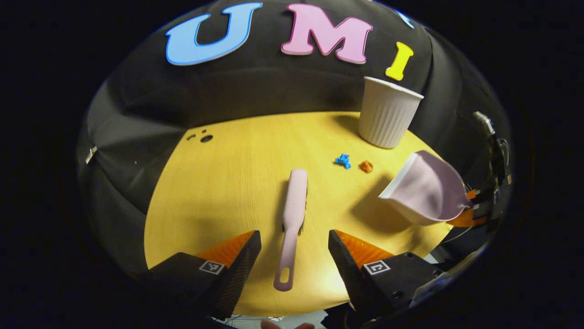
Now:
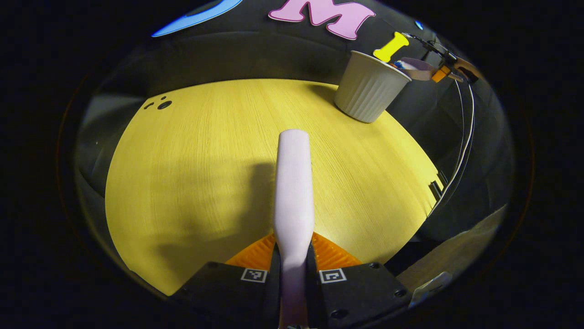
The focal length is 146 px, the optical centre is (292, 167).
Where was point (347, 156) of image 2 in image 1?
[370, 183]
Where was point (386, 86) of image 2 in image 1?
[401, 109]
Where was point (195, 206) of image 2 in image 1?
[240, 225]
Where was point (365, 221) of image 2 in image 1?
[384, 239]
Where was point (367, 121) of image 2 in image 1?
[390, 147]
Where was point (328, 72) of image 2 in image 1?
[349, 100]
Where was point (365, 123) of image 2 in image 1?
[388, 149]
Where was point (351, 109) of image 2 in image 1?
[374, 137]
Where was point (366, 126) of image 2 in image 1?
[389, 153]
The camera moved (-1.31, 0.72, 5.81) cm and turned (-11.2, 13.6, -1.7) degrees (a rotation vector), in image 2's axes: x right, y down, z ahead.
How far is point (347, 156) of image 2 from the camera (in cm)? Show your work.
Same point in image 1: (370, 183)
Lens distortion: too large to triangulate
Depth by eye ~ 31.6 cm
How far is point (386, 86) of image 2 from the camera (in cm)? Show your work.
Same point in image 1: (401, 109)
Lens distortion: too large to triangulate
Depth by eye ~ 28.1 cm
